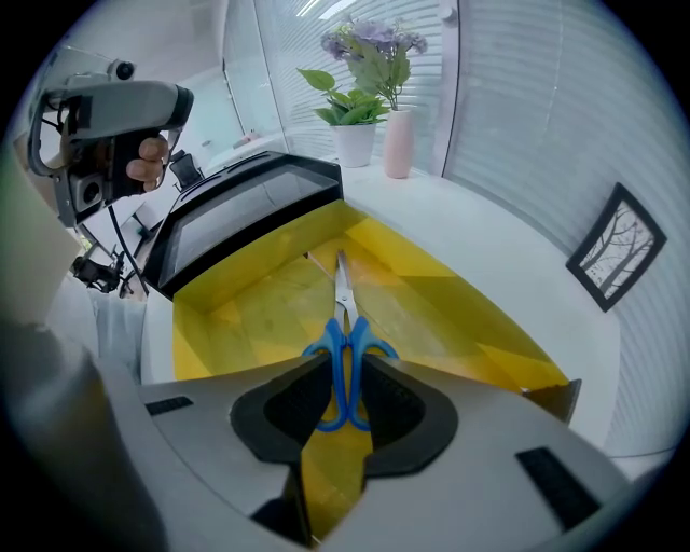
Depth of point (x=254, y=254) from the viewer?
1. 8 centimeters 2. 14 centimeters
2.
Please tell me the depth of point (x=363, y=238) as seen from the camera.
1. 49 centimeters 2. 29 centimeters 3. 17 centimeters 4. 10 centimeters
3.
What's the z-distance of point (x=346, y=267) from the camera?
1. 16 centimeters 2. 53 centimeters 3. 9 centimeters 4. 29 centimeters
1.
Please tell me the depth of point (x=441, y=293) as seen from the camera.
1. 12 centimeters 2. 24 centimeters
1.
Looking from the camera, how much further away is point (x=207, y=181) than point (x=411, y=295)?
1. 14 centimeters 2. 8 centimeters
2.
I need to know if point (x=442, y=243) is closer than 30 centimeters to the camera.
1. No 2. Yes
2.
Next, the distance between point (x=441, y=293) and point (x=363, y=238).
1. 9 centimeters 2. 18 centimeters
1.
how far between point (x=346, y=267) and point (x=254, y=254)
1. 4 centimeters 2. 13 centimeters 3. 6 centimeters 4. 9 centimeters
4.
